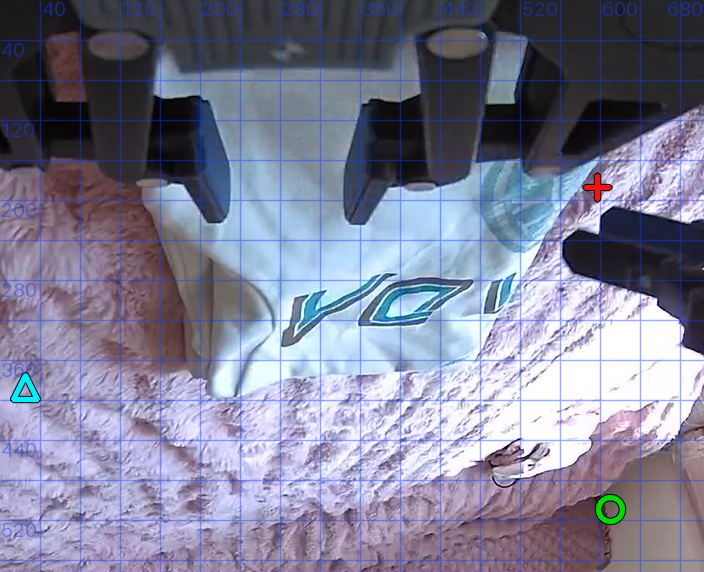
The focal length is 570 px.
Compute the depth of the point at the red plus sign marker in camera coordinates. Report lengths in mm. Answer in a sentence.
The estimated depth of the point at the red plus sign marker from the camera is 386 mm.

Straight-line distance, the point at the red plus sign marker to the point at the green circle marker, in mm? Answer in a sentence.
The distance separating the point at the red plus sign marker and the point at the green circle marker is roughly 2150 mm.

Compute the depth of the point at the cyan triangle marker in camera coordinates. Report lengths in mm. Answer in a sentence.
The camera depth at the point at the cyan triangle marker is 346 mm.

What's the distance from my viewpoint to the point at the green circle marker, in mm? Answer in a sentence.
Seen from the camera, the point at the green circle marker lies at a depth of 2085 mm.

